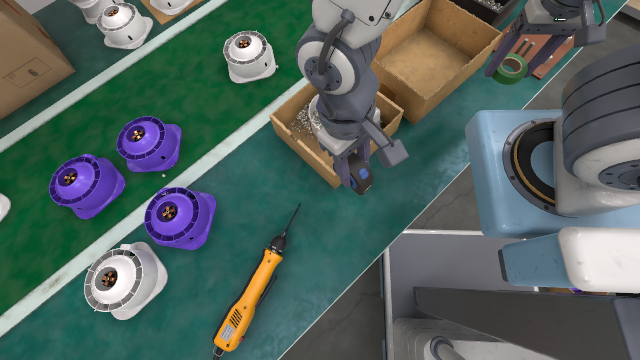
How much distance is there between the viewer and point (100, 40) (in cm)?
85.2

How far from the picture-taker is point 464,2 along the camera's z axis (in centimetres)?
69.4

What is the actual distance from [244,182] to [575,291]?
1.414 m

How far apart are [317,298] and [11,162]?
860mm

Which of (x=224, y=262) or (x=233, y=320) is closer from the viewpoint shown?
(x=233, y=320)

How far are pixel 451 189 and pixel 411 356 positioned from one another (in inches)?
34.76

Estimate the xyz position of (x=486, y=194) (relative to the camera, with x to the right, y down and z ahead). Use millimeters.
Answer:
(210, 18, 348)

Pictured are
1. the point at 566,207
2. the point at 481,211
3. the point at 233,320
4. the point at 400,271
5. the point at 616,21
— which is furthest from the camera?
the point at 616,21

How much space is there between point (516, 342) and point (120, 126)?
0.973 m

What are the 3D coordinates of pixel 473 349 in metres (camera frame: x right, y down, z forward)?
(0.349, 0.385, 0.626)

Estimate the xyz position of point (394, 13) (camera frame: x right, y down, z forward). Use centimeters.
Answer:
(5.0, -11.2, 18.5)

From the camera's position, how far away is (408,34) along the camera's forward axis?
2.467ft

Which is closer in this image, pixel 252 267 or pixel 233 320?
pixel 233 320

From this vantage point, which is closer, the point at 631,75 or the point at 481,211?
the point at 631,75

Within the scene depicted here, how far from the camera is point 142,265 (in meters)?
0.548

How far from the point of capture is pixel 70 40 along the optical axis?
86.1 cm

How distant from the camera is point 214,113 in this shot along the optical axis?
0.725 metres

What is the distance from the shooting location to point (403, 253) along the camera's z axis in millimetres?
1087

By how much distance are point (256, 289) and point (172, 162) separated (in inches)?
14.93

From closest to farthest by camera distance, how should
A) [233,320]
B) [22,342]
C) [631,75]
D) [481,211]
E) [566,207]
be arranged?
[631,75] < [566,207] < [481,211] < [233,320] < [22,342]

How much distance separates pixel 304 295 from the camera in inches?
21.97

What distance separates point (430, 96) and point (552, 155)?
289 mm

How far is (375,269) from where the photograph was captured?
128.2cm
